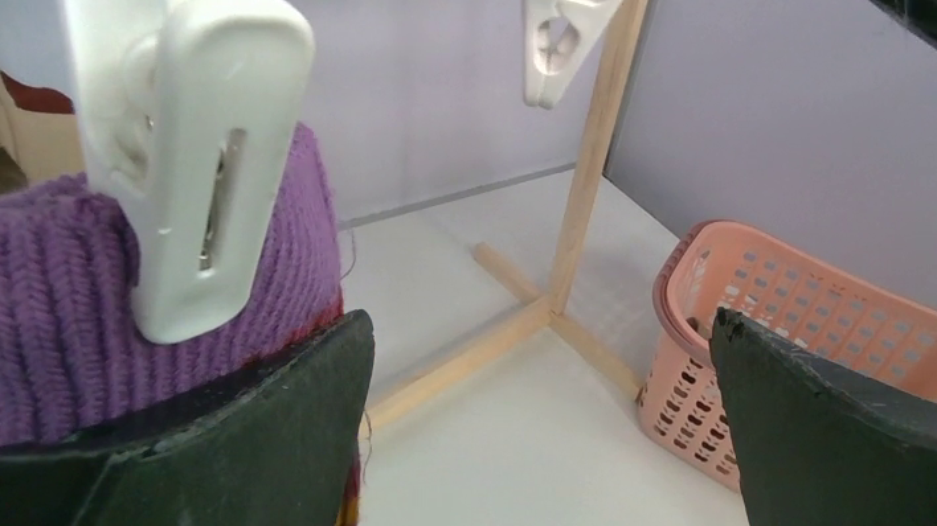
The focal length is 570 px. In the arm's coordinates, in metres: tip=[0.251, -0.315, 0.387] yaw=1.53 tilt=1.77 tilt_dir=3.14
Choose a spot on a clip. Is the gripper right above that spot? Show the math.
Clip: at (197, 150)
Going straight down, the gripper lands: below the image
Offset right in the image ≈ -0.058 m
Offset up in the image ≈ -0.037 m (measured parallel to the ground, though from here the point appears above the landing spot)
Image right, in the arm's axes = (cos(yaw), sin(yaw)) = (cos(1.53), sin(1.53)) = (0.041, 0.999)
Image up, in the arm's axes = (-sin(yaw), cos(yaw)) = (-0.999, 0.041)
Move = offset right * image right + offset up * image up = -0.058 * (0.041, 0.999) + (-0.037) * (-0.999, 0.041) = (0.035, -0.059) m
New position = tip + move = (0.251, -0.315) + (0.035, -0.059) = (0.286, -0.374) m
Distance to move = sqrt(0.035^2 + (-0.059)^2) = 0.069 m
Lined up (within 0.02 m)? 0.069 >= 0.02, so no
